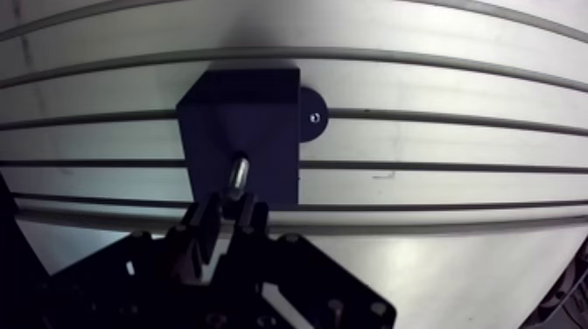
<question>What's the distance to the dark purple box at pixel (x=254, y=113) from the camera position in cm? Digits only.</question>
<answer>19.4</answer>
